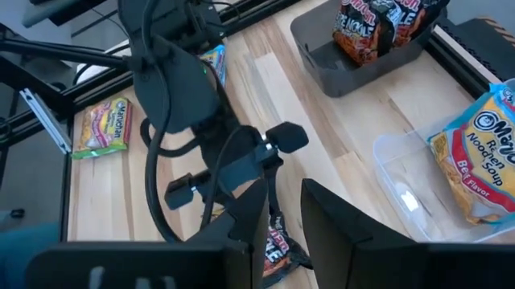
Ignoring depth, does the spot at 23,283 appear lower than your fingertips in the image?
yes
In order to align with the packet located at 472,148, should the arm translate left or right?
right
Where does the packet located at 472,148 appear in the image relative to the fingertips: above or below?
above
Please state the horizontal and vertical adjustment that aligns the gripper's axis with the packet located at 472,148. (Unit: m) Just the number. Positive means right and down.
[0.221, 0.047]
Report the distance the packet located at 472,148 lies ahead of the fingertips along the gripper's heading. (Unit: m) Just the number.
0.169
